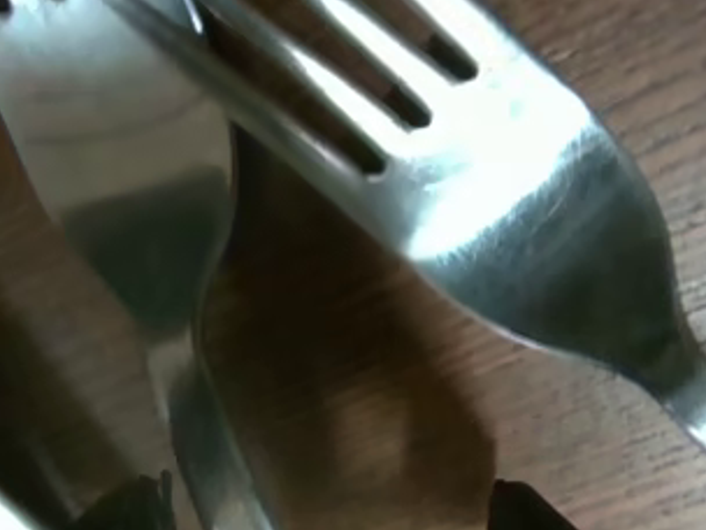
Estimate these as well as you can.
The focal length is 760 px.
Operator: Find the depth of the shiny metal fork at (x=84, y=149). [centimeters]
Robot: 8.3cm
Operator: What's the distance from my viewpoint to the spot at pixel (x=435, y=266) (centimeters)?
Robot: 8.6cm
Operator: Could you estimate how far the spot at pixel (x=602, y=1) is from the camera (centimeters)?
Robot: 7.9cm
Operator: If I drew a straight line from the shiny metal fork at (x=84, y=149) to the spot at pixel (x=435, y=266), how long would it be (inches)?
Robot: 1.6in
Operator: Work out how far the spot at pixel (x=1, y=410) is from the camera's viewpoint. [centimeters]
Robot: 10.2cm
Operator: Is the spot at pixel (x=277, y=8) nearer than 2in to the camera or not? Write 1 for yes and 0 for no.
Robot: 0
